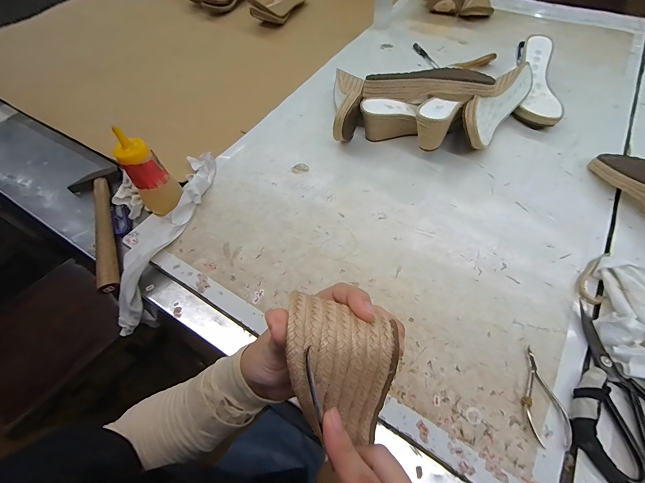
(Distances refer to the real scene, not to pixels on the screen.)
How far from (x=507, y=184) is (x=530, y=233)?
0.333ft

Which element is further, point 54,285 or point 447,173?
point 54,285

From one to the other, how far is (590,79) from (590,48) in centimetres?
13.8

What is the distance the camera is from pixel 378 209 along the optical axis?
1.685 ft

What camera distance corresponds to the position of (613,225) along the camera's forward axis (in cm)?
47.9

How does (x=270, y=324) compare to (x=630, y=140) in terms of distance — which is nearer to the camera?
(x=270, y=324)

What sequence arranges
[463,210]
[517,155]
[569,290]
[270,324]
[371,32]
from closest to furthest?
[270,324]
[569,290]
[463,210]
[517,155]
[371,32]

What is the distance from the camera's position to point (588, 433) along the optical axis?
32.6 centimetres

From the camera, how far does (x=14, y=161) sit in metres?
0.66

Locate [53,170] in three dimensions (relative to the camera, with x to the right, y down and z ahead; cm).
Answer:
(-56.1, -14.9, 64.2)

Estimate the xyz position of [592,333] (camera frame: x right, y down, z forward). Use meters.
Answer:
(0.336, 0.115, 0.385)

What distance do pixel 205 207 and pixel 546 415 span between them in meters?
0.56

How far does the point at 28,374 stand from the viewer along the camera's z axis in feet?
2.17

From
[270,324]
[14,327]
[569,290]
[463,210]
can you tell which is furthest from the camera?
[14,327]

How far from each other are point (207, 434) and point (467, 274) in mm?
372

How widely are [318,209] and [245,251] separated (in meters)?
0.14

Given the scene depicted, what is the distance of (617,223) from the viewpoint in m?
0.48

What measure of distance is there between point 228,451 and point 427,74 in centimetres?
74.7

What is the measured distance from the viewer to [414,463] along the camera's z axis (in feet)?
1.12

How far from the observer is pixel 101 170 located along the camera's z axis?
60.6 cm

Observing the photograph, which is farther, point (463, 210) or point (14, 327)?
point (14, 327)

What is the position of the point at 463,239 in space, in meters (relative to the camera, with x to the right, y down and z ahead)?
(0.217, -0.003, 0.474)

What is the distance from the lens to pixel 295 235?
492 millimetres
